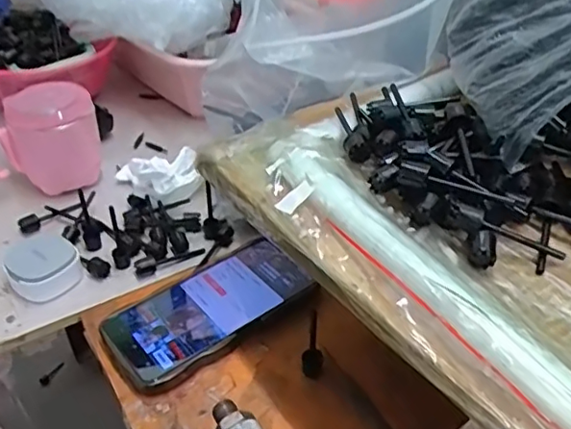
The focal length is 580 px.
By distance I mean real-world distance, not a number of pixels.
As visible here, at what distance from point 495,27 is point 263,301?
0.254m

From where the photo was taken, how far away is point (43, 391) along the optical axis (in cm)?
124.3

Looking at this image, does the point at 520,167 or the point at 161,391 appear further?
the point at 161,391

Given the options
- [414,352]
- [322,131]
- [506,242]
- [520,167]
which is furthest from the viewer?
[322,131]

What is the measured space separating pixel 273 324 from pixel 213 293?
0.054m

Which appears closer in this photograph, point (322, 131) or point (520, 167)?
point (520, 167)

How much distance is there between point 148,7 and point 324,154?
326 mm

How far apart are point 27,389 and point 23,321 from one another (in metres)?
0.889

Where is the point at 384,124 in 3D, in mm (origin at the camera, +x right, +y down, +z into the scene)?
(64, -58, 375)

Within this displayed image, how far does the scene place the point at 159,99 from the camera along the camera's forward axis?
0.767 meters

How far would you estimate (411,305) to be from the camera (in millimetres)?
282

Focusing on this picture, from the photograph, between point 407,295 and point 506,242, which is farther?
point 506,242

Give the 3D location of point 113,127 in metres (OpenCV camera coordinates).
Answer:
(-0.196, -0.099, 0.663)

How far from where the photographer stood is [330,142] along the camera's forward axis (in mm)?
382

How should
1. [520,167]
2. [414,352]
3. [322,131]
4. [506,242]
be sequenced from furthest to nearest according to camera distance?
[322,131]
[520,167]
[506,242]
[414,352]

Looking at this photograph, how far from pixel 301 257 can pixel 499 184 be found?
12.6 centimetres

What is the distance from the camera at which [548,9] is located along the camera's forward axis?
35.0 cm

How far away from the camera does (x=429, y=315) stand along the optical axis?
10.82 inches

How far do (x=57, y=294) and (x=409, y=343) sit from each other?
12.64 inches

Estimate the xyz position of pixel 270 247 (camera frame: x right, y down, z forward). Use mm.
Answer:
(-13, 29, 516)

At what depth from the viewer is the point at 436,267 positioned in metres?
0.292

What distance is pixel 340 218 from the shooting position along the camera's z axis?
0.328m

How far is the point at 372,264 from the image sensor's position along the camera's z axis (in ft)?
0.999
